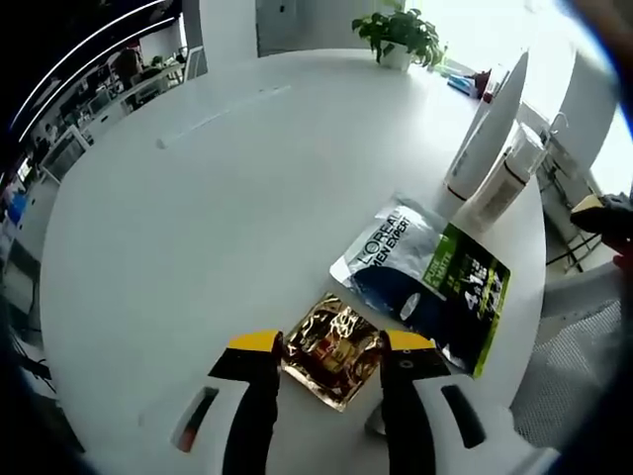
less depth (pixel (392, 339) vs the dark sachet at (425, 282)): Pixel (392, 339).
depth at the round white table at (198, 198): 198 mm.
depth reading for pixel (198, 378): 109 mm.
